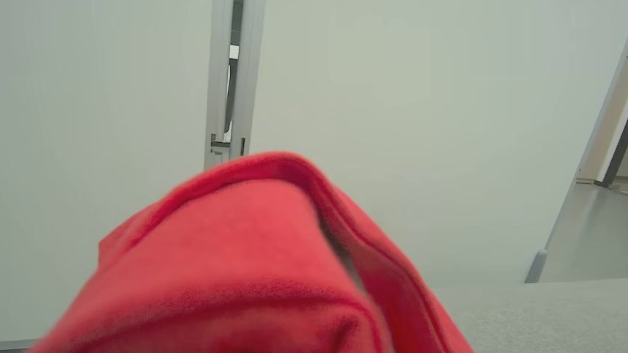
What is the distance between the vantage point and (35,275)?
0.606 metres

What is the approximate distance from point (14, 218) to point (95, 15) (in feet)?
1.203

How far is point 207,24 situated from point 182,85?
4.27 inches

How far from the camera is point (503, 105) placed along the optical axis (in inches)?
34.53

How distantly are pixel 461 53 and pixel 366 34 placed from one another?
0.746ft

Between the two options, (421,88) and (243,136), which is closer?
(243,136)

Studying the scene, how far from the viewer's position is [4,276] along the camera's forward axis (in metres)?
0.586

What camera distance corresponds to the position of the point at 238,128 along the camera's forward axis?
0.674m

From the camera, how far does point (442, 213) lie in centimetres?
91.9

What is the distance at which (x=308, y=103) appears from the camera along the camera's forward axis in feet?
2.318

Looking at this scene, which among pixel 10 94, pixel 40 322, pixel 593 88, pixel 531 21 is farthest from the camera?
pixel 593 88

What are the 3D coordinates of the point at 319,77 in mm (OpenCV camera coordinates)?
(9, -188, 698)

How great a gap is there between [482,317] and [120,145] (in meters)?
0.613

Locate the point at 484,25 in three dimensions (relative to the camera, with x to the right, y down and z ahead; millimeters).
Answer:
(354, -314, 788)

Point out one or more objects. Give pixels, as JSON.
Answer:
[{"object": "red fabric", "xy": [261, 299]}]

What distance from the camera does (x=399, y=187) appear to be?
846 mm

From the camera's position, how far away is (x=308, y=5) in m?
0.650

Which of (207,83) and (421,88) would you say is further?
(421,88)
